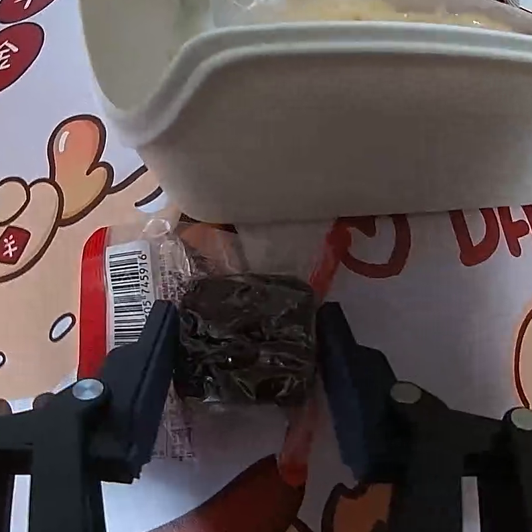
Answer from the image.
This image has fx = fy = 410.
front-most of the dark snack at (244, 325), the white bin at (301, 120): the white bin
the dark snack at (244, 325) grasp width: 3.7cm
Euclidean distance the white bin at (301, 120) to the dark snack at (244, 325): 5.7cm
